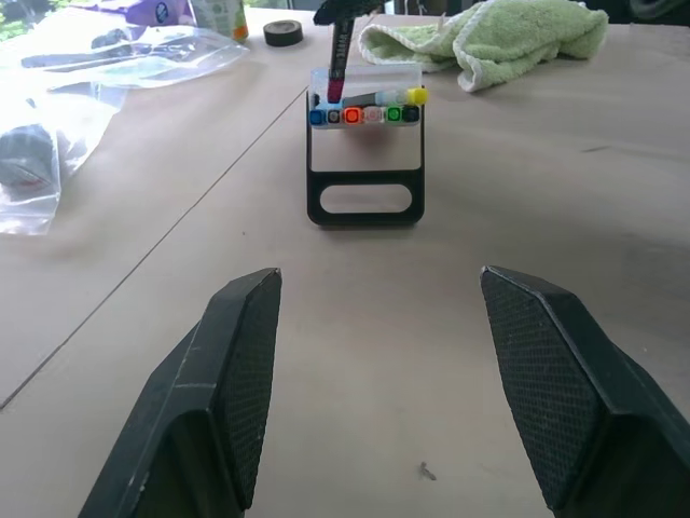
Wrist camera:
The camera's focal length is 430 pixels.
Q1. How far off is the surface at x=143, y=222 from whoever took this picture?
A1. 28.3 centimetres

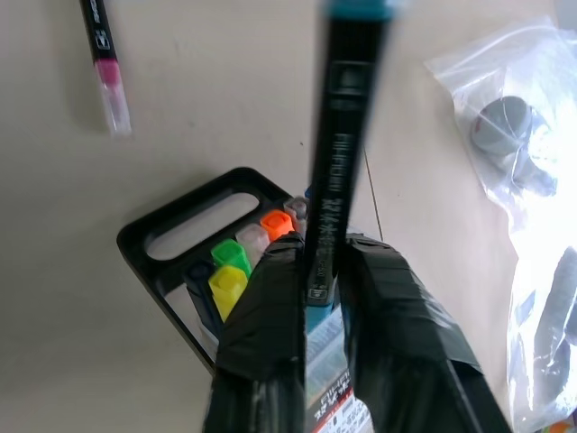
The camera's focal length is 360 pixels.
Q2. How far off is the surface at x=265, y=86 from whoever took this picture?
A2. 19.9 centimetres

